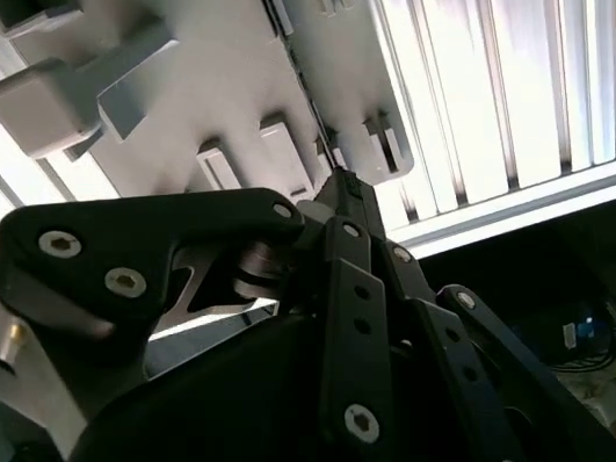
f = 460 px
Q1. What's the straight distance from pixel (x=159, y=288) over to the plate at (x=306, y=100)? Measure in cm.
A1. 24.5 centimetres

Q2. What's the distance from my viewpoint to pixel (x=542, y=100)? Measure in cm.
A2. 31.0 centimetres

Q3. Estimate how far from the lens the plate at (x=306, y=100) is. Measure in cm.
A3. 30.2 centimetres

